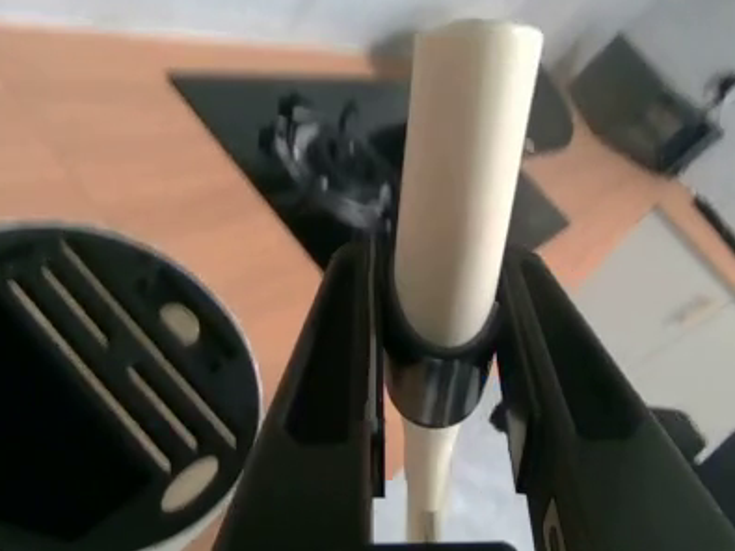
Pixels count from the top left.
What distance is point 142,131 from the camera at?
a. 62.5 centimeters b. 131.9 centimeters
a

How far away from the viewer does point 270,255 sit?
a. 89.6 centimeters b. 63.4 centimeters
b

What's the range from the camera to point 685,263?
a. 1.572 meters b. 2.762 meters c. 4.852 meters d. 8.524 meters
a

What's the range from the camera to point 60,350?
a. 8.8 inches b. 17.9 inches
a

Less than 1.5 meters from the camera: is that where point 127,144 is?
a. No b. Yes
b

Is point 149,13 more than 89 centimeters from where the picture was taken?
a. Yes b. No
b

